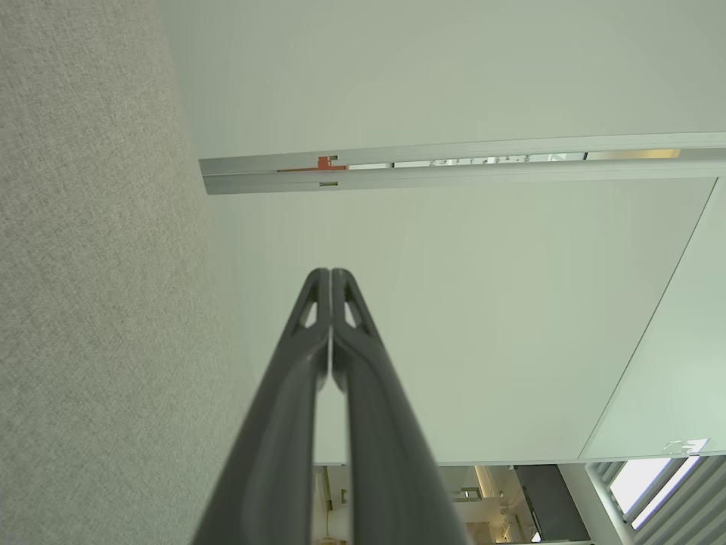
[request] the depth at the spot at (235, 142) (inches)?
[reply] 25.6 in
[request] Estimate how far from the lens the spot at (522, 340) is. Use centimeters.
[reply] 95.6 cm
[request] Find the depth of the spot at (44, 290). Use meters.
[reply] 0.160 m
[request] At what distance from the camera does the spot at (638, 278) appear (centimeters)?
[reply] 87.5 cm
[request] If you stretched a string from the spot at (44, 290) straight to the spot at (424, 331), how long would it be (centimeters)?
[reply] 83.3 cm
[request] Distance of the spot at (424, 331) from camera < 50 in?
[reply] yes
